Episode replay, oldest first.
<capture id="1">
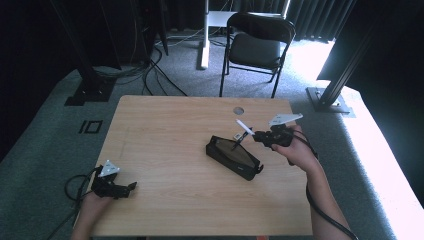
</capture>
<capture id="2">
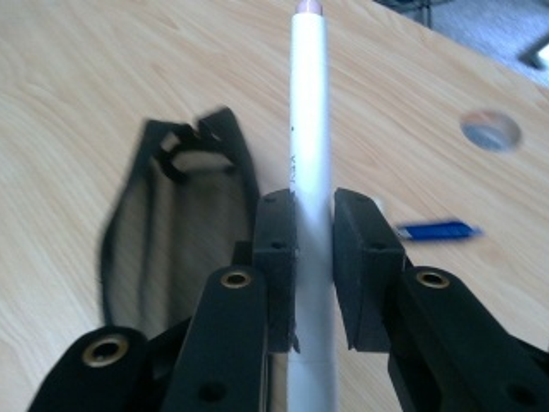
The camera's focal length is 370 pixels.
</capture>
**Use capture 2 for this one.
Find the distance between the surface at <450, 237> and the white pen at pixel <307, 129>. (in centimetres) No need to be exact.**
20 cm

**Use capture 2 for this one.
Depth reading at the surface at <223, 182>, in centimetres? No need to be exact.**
30 cm

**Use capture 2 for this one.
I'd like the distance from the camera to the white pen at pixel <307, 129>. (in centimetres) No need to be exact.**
11 cm

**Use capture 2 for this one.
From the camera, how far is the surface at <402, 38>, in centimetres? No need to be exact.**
39 cm

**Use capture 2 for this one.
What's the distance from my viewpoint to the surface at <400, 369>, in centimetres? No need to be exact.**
7 cm

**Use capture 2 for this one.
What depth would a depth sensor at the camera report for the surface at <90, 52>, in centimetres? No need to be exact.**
40 cm

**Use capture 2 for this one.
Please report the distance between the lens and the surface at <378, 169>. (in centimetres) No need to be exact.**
30 cm

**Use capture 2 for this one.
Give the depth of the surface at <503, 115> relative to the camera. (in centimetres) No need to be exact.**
33 cm

